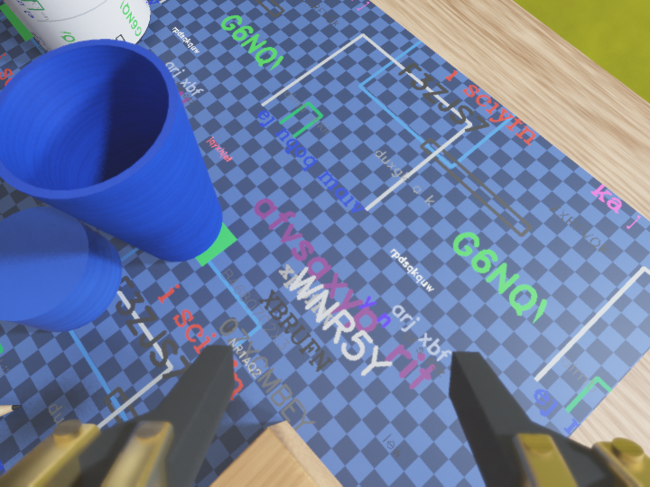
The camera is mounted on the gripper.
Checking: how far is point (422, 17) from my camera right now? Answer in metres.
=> 0.281 meters
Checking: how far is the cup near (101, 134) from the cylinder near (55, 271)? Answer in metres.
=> 0.065 meters
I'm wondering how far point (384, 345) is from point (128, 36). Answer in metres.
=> 0.245 meters
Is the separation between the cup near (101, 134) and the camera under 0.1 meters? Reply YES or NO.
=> NO
